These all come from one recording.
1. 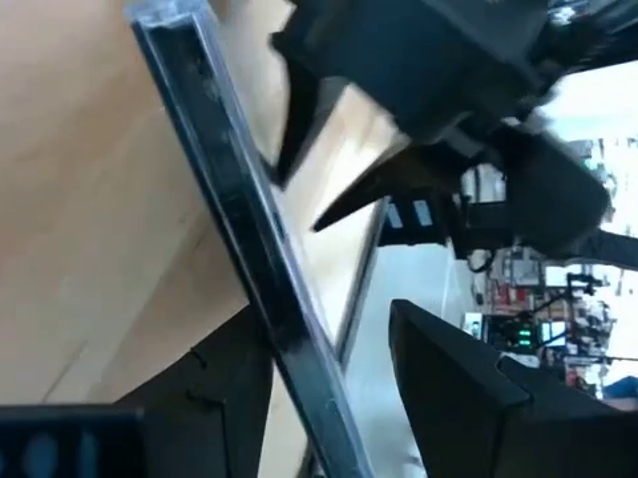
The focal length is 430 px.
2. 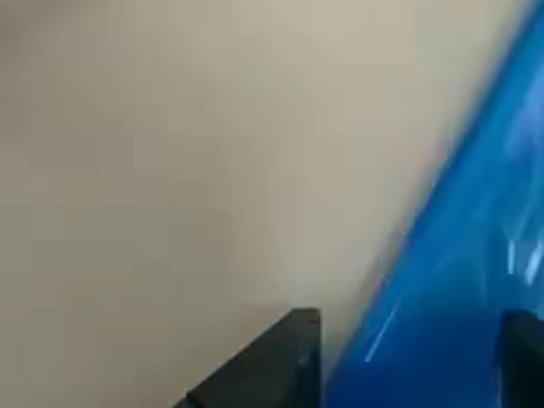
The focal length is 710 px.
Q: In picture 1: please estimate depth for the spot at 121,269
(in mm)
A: 145 mm or so.
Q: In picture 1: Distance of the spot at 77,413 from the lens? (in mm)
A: Around 34 mm.
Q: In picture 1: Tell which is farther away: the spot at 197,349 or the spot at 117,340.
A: The spot at 117,340, it's more distant.
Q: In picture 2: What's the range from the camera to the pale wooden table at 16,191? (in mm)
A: The camera is 112 mm from the pale wooden table at 16,191.
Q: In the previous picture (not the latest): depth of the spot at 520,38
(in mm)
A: About 116 mm from the camera.
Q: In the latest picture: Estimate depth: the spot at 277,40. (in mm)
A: 117 mm or so.
